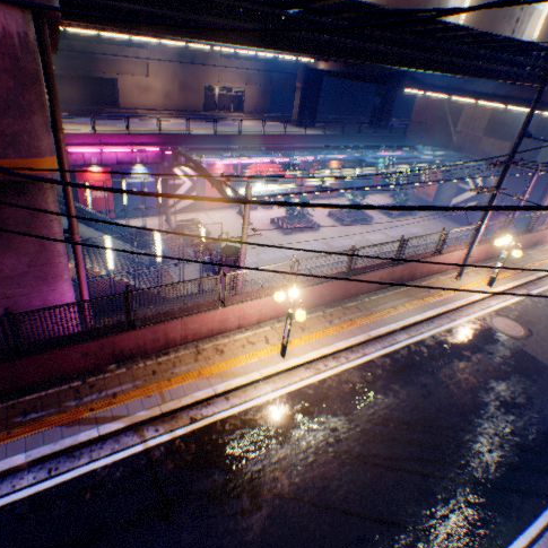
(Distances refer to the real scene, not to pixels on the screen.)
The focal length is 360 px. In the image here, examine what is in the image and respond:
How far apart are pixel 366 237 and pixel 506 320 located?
20457mm

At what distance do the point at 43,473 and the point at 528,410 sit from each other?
1227 cm

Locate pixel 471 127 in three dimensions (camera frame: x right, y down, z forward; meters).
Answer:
(20.28, -15.16, 37.56)

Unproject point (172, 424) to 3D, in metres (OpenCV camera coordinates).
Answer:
(-2.44, 3.57, 8.63)

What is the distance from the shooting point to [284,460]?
829 centimetres

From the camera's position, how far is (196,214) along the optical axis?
3399cm

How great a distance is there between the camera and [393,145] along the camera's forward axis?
43.6 metres

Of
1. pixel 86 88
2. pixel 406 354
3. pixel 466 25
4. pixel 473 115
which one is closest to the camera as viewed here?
pixel 406 354

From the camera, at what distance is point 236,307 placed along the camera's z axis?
36.0 ft

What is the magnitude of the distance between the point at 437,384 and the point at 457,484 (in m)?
3.02

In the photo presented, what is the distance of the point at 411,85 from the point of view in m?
32.6

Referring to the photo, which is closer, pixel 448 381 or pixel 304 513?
pixel 304 513

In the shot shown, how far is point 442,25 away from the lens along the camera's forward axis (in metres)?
13.4

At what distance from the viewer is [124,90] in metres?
43.8

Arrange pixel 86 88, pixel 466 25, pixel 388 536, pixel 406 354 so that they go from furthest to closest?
1. pixel 86 88
2. pixel 466 25
3. pixel 406 354
4. pixel 388 536

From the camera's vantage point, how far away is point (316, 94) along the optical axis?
45.1 metres

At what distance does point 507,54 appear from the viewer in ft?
64.4

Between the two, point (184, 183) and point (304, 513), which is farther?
point (184, 183)

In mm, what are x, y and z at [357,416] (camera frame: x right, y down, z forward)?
(2150, 3685, 9596)

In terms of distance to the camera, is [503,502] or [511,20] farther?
[511,20]

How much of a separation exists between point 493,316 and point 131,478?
13687mm

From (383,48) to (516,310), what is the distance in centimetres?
1232

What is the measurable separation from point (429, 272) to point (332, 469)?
1052 centimetres
